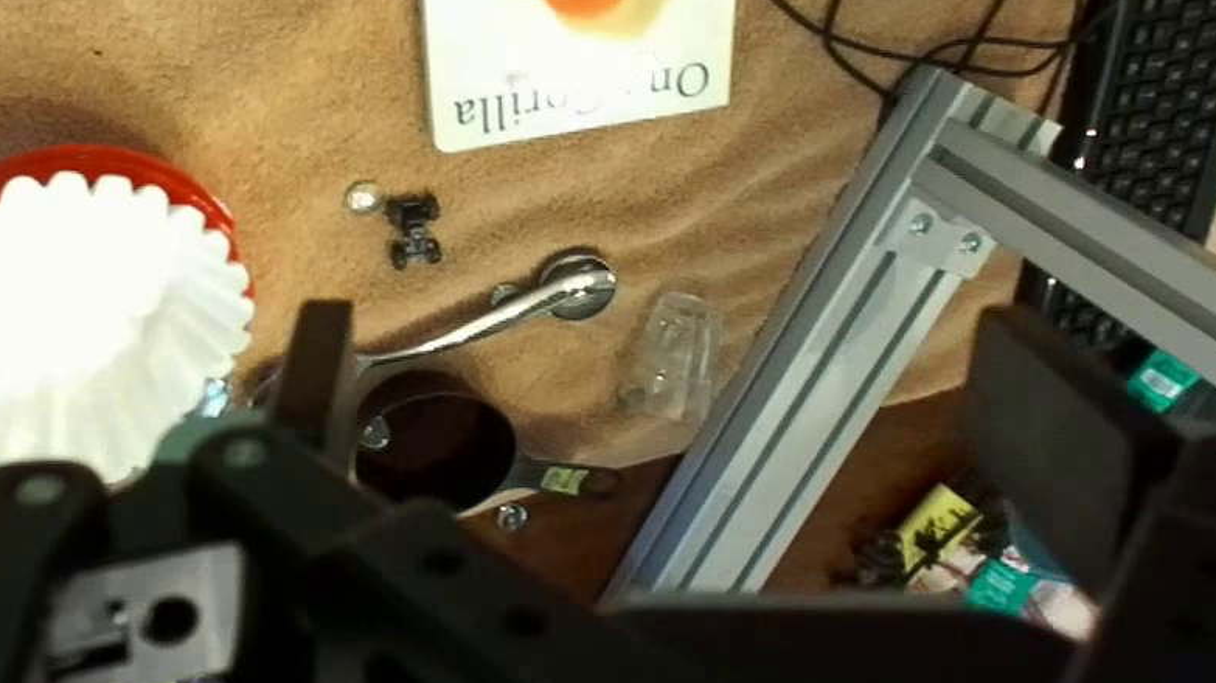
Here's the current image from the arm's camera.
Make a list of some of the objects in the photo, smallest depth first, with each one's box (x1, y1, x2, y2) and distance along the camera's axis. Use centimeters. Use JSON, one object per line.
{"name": "small black toy", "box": [385, 192, 443, 270], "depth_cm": 58.0}
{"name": "black measuring cup", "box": [356, 369, 621, 511], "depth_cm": 64.3}

